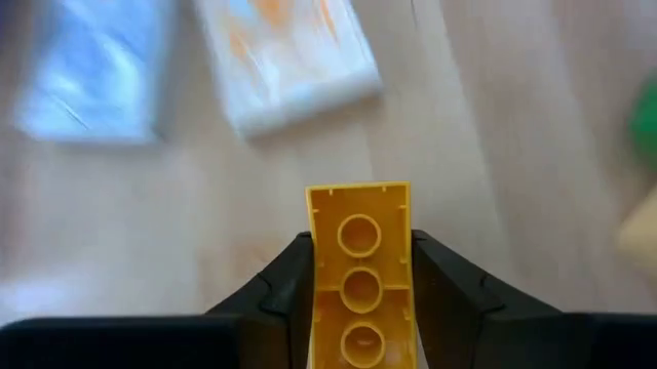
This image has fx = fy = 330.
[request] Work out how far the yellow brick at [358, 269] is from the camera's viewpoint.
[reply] 9.2 cm.
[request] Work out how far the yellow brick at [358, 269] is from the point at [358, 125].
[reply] 7.4 cm.
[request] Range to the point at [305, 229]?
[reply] 14.2 cm.
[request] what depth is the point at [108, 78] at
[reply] 14.9 cm.
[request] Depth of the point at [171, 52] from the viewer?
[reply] 16.4 cm.
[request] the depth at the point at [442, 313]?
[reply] 7.5 cm.
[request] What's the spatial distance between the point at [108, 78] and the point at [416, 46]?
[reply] 14.0 cm.
